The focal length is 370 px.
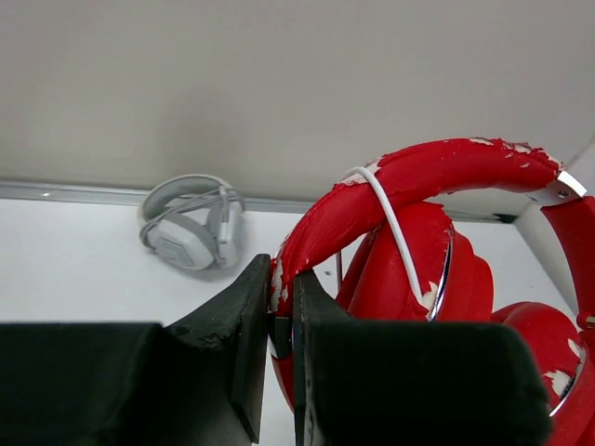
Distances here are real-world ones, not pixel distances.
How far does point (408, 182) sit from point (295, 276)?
0.170ft

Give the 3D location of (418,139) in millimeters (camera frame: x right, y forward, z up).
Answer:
(237, 711, 169)

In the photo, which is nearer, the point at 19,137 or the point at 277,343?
the point at 277,343

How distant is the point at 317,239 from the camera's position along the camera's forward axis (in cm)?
12.3

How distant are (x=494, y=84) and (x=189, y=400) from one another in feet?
2.419

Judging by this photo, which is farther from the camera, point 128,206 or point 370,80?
point 128,206

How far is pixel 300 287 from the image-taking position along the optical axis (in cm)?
11.0

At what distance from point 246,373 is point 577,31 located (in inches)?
29.82

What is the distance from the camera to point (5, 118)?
57.3 cm

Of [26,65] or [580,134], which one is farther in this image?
[580,134]

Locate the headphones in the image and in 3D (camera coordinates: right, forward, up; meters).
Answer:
[446, 172], at (0.055, 0.134, 0.020)

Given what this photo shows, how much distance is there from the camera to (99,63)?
52.4 cm

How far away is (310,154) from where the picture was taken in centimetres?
70.7

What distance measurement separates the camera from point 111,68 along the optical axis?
0.532m

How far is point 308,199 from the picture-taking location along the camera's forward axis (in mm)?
801

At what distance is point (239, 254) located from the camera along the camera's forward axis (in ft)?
1.973

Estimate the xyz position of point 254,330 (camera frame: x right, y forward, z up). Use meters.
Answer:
(-0.010, 0.087, -0.025)

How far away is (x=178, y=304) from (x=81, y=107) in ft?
1.141
